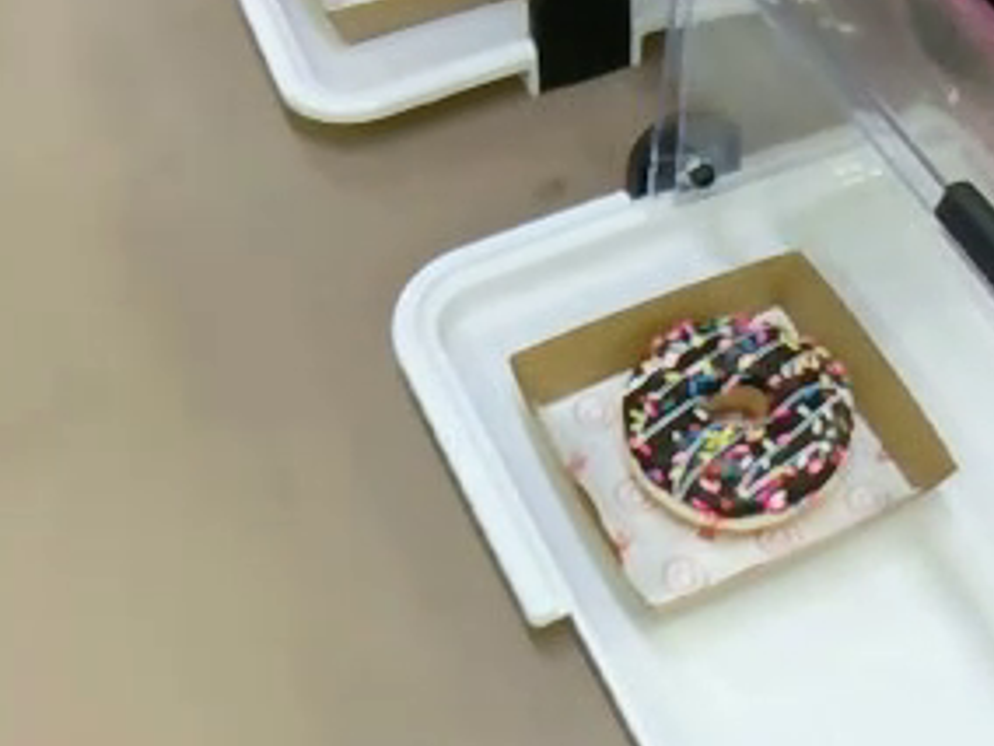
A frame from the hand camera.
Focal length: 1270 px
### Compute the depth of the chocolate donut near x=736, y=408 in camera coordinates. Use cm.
About 50.4 centimeters from the camera.

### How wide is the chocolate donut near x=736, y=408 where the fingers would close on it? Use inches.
Around 3.6 inches, I'd say.

